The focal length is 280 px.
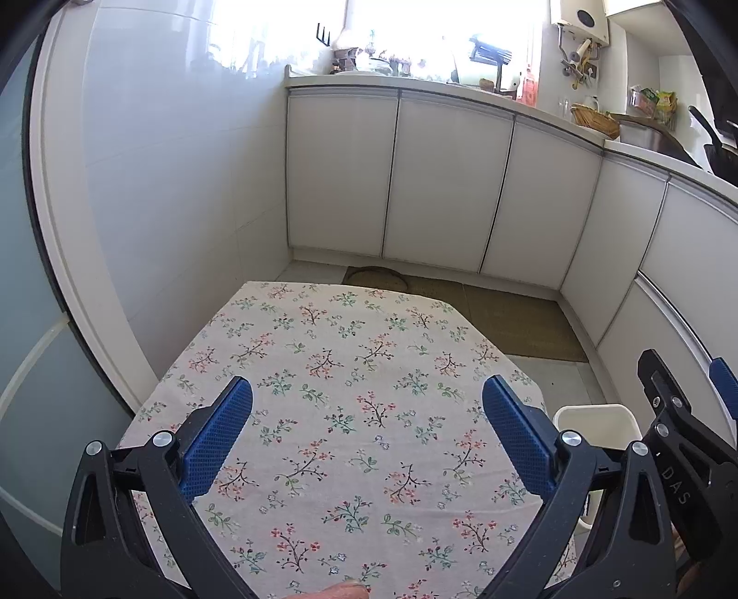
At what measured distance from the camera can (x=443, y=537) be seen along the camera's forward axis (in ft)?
0.733

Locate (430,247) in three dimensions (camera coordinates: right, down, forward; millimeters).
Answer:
(239, -208, 1066)

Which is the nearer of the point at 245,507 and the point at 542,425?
the point at 542,425

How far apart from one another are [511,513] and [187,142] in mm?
852

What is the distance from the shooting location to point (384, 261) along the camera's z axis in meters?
1.150

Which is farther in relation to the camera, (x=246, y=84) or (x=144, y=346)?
(x=246, y=84)

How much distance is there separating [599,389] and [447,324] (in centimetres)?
72.3

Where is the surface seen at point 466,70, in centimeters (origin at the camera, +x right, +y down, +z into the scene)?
(44.9, -106.3, 92.6)

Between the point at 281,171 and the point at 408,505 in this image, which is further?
the point at 281,171

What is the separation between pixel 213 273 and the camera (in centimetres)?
67.9

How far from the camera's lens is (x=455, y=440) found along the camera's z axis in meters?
0.333

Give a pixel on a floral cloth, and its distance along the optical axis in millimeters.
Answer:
(342, 392), 389 millimeters

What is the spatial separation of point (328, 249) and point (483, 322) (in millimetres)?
668

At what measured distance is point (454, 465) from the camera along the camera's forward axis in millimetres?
303

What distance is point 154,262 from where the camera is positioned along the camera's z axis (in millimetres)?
456

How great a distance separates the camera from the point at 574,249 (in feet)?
3.068

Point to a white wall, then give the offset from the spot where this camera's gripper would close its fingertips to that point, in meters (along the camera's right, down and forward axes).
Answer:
[162, 184], offset (-0.412, -0.269, 0.292)

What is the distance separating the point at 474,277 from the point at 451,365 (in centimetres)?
77.0

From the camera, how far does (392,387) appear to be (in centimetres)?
40.4
